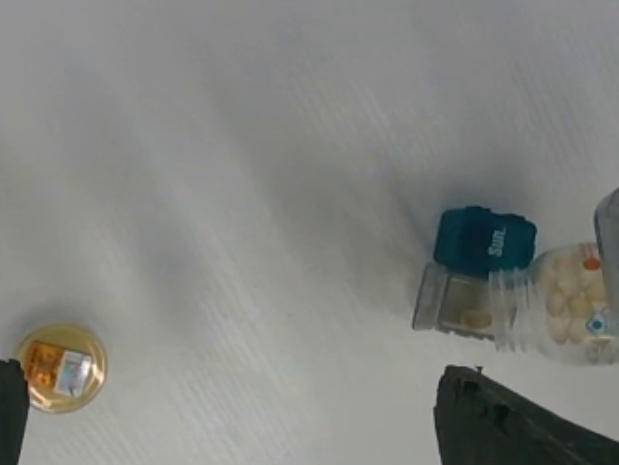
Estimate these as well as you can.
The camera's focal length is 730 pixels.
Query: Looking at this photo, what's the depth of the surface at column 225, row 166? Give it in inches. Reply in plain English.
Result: Around 12.6 inches.
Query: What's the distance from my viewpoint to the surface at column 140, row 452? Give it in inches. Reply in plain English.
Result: Maybe 12.2 inches.
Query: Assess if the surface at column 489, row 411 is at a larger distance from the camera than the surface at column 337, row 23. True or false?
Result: False
